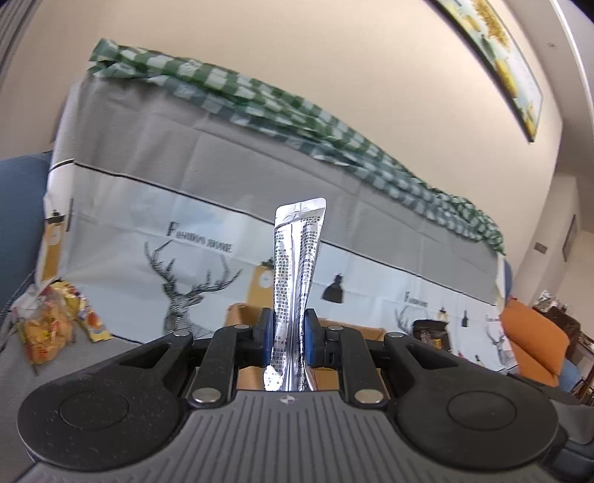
| pixel (330, 150) depth estimate | 58.4 centimeters. |
| pixel (399, 296) depth from viewpoint | 70.9 centimeters. |
| depth order pixel (256, 171) vs pixel (398, 438) - farther | Pixel (256, 171). |
| nearer to lens (pixel (193, 100) / pixel (476, 145)) | Pixel (193, 100). |
